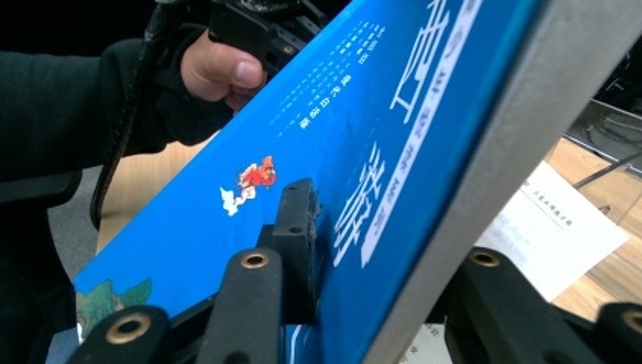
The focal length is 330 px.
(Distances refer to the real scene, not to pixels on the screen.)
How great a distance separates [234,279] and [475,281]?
48 millimetres

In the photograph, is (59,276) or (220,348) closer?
(220,348)

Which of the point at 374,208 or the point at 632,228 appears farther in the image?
the point at 632,228

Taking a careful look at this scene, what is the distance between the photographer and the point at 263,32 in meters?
0.209

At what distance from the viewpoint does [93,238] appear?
1222mm

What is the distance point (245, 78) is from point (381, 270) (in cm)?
19.2

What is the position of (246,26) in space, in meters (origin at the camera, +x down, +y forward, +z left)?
(-0.099, 0.208, 0.047)

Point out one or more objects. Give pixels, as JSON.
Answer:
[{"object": "white paper sheet", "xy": [553, 228]}]

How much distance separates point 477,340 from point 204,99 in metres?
0.248

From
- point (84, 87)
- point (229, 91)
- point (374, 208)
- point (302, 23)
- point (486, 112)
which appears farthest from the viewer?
point (84, 87)

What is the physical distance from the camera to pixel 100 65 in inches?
11.33

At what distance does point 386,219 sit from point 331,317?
0.029 m

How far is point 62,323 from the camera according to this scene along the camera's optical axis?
0.342m

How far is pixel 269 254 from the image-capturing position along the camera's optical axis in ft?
0.242

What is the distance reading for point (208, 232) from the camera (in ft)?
0.532

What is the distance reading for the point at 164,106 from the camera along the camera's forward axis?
0.270 m

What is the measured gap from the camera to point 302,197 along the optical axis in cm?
9.6

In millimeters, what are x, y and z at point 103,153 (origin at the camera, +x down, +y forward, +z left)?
(-29, 341, 226)
